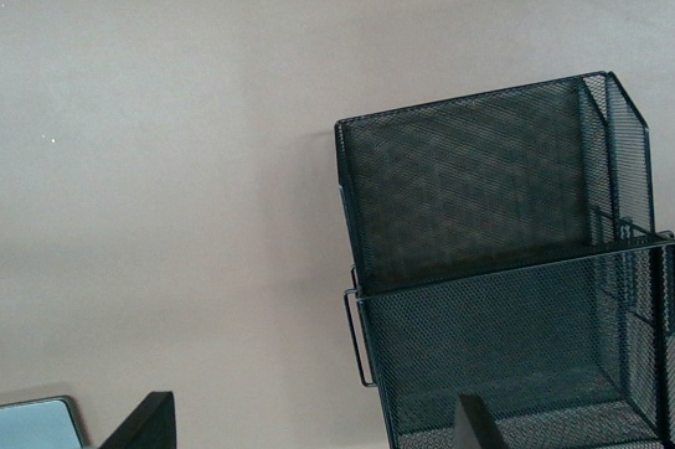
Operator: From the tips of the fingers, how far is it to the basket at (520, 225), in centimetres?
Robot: approximately 40.4cm
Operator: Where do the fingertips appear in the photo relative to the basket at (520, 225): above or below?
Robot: below
